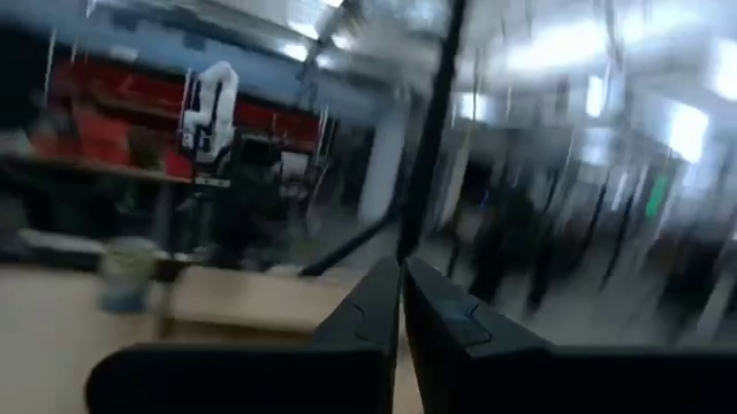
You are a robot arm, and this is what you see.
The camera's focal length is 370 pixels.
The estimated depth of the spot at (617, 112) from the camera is 3.11 metres.
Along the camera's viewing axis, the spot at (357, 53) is 3.17 metres out.
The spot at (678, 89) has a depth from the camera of 2.79 metres.
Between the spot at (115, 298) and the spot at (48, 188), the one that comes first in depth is the spot at (115, 298).
